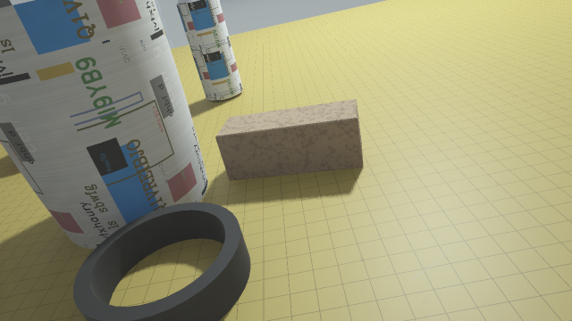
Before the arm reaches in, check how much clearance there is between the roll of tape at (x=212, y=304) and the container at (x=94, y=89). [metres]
0.009 m
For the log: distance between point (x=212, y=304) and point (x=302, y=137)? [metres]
0.143 m
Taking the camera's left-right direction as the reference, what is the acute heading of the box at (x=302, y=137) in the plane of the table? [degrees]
8°
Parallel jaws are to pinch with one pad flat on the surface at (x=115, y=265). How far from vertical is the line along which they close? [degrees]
90°
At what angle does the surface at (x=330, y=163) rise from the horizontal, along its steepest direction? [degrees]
90°
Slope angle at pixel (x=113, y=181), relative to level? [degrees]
87°
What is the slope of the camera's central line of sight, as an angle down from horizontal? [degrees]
28°
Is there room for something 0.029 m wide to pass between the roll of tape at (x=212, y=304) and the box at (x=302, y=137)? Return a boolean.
true
